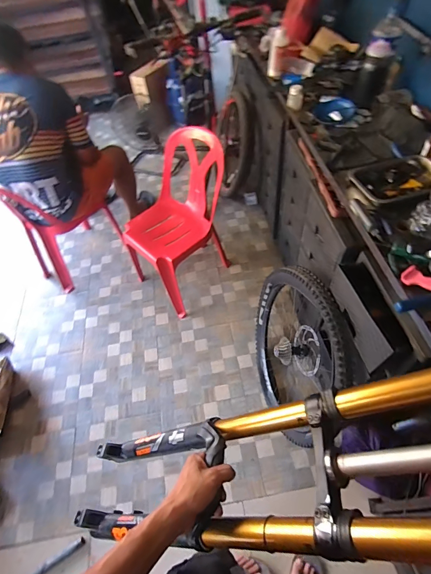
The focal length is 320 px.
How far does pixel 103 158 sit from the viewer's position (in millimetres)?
1707

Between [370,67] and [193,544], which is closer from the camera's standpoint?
[193,544]

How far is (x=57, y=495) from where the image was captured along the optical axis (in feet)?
4.378

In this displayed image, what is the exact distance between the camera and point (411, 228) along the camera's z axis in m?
0.804

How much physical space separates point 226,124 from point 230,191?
23.38 inches

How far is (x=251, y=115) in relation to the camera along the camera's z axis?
1.923 metres

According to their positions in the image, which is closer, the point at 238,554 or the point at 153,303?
the point at 238,554

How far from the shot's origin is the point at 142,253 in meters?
1.566

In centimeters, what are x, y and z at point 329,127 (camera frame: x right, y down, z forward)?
(42.2, -59.5, 119.9)

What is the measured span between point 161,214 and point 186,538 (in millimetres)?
1406

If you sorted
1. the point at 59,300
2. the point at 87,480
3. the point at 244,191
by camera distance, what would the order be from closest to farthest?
the point at 87,480 → the point at 59,300 → the point at 244,191

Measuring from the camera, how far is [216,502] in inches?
19.70

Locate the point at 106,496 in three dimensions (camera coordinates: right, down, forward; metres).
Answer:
(-0.448, 0.861, 1.326)

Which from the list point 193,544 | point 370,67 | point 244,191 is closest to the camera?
point 193,544

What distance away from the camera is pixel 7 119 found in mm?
1378

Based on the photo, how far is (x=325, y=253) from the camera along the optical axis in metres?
1.192

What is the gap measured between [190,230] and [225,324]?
553 millimetres

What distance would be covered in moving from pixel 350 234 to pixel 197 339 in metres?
0.959

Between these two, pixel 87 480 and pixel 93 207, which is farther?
pixel 93 207

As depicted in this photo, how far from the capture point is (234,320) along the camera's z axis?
178.4 cm

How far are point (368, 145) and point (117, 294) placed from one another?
4.860ft

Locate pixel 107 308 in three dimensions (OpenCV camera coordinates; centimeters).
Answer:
(-62.8, 12.6, 187.2)

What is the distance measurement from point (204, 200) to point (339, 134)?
660 mm
